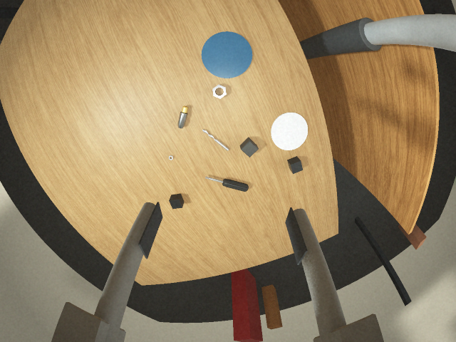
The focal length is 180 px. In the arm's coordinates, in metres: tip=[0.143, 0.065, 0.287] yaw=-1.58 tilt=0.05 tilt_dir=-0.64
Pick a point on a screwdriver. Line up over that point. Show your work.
Screwdriver: pixel (231, 184)
Spot straight below the gripper: (224, 120)
Error right in the image ≈ 0.023 m
Error up in the image ≈ -0.147 m
Image right, in the arm's axes = (cos(yaw), sin(yaw)) = (cos(-1.58), sin(-1.58)) = (-0.009, -1.000)
Image up, in the arm's axes = (-sin(yaw), cos(yaw)) = (1.000, -0.009)
Move = error right × image right + error up × image up = 0.023 × (-0.009, -1.000) + (-0.147) × (1.000, -0.009) = (-0.147, -0.022) m
Target = tip + move = (0.143, 0.065) + (-0.147, -0.022) = (-0.004, 0.043) m
Length of the move = √((-0.147)² + (-0.022)²) = 0.149 m
Lined up before moving (within 0.02 m)? 0.149 ≥ 0.02, so no
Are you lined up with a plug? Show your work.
Plug: pixel (182, 117)
Spot straight below the gripper: (224, 120)
Error right in the image ≈ -0.086 m
Error up in the image ≈ 0.010 m
Image right, in the arm's axes = (cos(yaw), sin(yaw)) = (cos(-1.58), sin(-1.58)) = (-0.009, -1.000)
Image up, in the arm's axes = (-sin(yaw), cos(yaw)) = (1.000, -0.009)
Move = error right × image right + error up × image up = -0.086 × (-0.009, -1.000) + 0.010 × (1.000, -0.009) = (0.011, 0.086) m
Target = tip + move = (0.143, 0.065) + (0.011, 0.086) = (0.154, 0.151) m
Length of the move = √(0.011² + 0.086²) = 0.087 m
Lined up (within 0.02 m)? 0.087 ≥ 0.02, so no
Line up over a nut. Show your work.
Nut: pixel (217, 95)
Spot straight below the gripper: (224, 120)
Error right in the image ≈ -0.016 m
Error up in the image ≈ 0.055 m
Image right, in the arm's axes = (cos(yaw), sin(yaw)) = (cos(-1.58), sin(-1.58)) = (-0.009, -1.000)
Image up, in the arm's axes = (-sin(yaw), cos(yaw)) = (1.000, -0.009)
Move = error right × image right + error up × image up = -0.016 × (-0.009, -1.000) + 0.055 × (1.000, -0.009) = (0.055, 0.016) m
Target = tip + move = (0.143, 0.065) + (0.055, 0.016) = (0.198, 0.081) m
Length of the move = √(0.055² + 0.016²) = 0.057 m
Lined up before moving (within 0.02 m)? 0.057 ≥ 0.02, so no
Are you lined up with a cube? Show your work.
Cube: pixel (249, 147)
Spot straight below the gripper: (224, 120)
Error right in the image ≈ 0.054 m
Error up in the image ≈ -0.049 m
Image right, in the arm's axes = (cos(yaw), sin(yaw)) = (cos(-1.58), sin(-1.58)) = (-0.009, -1.000)
Image up, in the arm's axes = (-sin(yaw), cos(yaw)) = (1.000, -0.009)
Move = error right × image right + error up × image up = 0.054 × (-0.009, -1.000) + (-0.049) × (1.000, -0.009) = (-0.049, -0.054) m
Target = tip + move = (0.143, 0.065) + (-0.049, -0.054) = (0.094, 0.011) m
Length of the move = √((-0.049)² + (-0.054)²) = 0.073 m
Lined up (within 0.02 m)? 0.073 ≥ 0.02, so no
